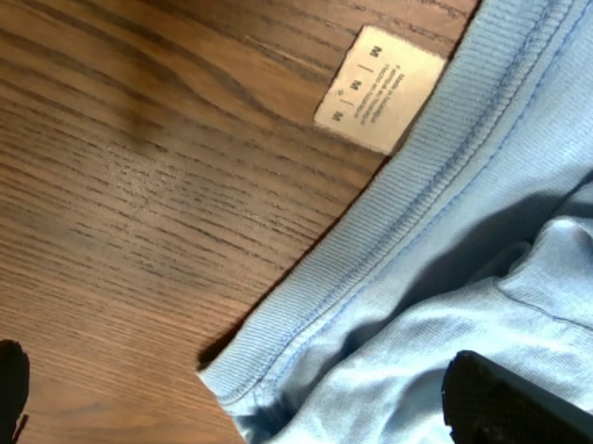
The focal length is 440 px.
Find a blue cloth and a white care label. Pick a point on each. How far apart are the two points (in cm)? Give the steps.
Blue cloth: pixel (495, 255), depth ≈ 13.4 cm
White care label: pixel (390, 72), depth ≈ 10.6 cm
Offset across the image ≈ 6.3 cm
Depth offset = 13.4 - 10.6 = 2.8 cm
Straight-line distance = √(offset across the image² + depth offset²) = √(6.3² + 2.8²) = 6.9 cm
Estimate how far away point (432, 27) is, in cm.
10.0
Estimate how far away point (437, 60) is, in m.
0.104
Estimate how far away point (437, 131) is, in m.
0.113
